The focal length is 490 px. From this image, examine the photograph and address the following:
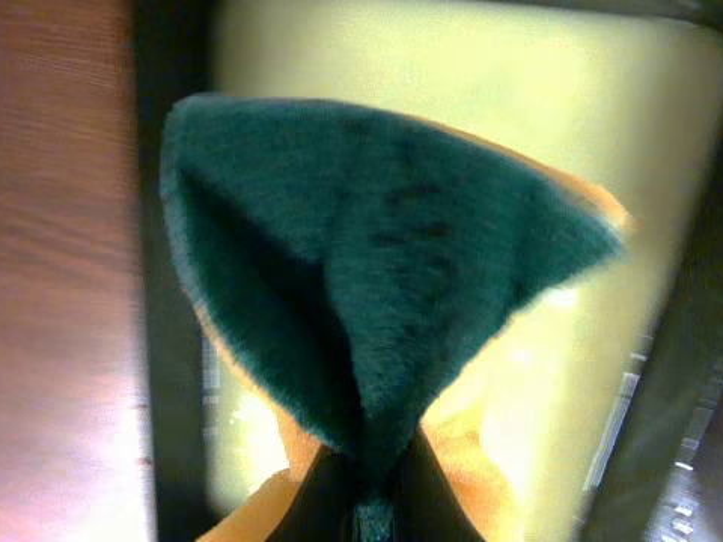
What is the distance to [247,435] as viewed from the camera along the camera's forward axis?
24.2 centimetres

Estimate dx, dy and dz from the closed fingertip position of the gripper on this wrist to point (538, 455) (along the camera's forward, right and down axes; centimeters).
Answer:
(10.9, 7.2, 4.4)

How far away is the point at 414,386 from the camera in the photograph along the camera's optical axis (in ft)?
0.265

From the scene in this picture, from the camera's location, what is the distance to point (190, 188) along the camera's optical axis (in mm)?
84

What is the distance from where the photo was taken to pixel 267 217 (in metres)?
0.084

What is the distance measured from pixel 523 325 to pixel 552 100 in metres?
0.083

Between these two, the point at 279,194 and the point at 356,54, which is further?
the point at 356,54

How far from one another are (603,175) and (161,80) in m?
0.174

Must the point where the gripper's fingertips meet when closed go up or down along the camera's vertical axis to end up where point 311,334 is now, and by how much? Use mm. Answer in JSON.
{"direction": "up", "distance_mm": 23}

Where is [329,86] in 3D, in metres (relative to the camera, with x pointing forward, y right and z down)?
(0.180, -0.012, -0.068)

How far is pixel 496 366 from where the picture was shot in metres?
0.198

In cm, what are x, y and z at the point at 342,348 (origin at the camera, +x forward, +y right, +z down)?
(8.5, -0.3, 1.3)

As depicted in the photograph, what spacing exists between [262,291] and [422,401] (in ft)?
0.109

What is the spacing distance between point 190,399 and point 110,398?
54 mm

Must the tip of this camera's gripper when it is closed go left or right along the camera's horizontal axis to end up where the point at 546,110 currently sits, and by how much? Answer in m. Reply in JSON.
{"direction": "right", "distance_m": 0.060}

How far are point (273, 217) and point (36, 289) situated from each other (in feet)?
0.746

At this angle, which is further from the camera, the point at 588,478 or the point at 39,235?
the point at 39,235

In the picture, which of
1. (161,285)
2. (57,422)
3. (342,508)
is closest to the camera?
(342,508)

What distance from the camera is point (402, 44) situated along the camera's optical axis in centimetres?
16.9

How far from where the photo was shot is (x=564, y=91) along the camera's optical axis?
0.160 metres

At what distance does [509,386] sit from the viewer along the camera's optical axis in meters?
0.198

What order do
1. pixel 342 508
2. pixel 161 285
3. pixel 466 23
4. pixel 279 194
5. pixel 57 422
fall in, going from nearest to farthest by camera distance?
1. pixel 342 508
2. pixel 279 194
3. pixel 466 23
4. pixel 161 285
5. pixel 57 422

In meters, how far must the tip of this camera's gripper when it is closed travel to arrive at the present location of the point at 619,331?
0.127

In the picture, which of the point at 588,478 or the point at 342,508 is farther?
the point at 588,478

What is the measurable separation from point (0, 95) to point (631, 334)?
28.7 cm

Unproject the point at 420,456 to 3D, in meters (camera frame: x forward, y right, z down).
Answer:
(0.074, 0.009, 0.028)

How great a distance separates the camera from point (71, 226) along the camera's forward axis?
0.236 meters
